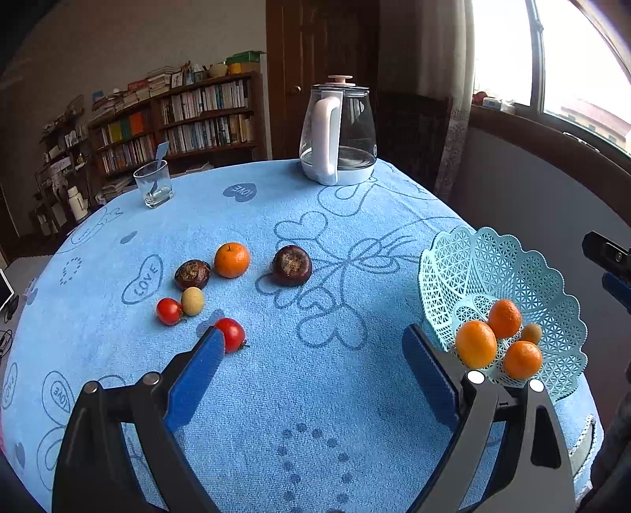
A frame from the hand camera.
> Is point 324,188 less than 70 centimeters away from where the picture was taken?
yes
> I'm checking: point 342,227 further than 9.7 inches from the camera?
yes
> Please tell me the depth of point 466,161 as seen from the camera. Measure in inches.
It's roughly 34.3 inches from the lens.
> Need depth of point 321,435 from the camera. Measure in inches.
Approximately 5.5 inches.
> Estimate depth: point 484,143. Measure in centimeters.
Close to 73.3 centimeters.
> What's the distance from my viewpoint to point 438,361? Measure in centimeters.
Estimated at 7.7 centimeters.
